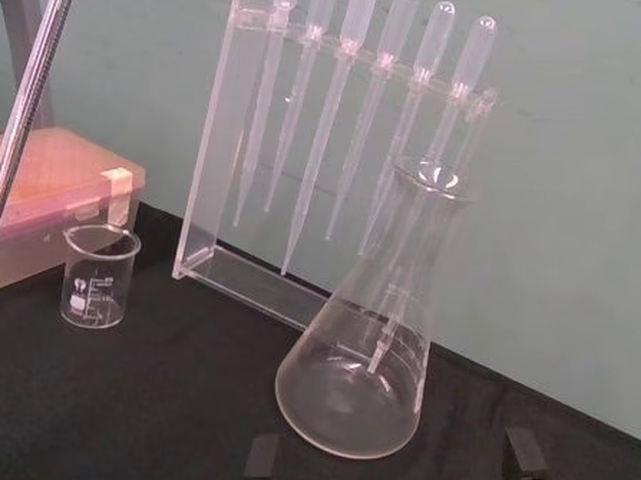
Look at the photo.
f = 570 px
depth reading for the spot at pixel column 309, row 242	70 cm
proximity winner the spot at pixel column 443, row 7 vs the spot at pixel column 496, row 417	The spot at pixel column 443, row 7
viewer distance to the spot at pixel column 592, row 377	64 cm
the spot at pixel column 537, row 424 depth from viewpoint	37 cm
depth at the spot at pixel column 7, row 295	34 cm
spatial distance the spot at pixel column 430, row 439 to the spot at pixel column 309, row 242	39 cm
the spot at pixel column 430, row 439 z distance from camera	33 cm
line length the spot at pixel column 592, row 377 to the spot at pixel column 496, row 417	35 cm
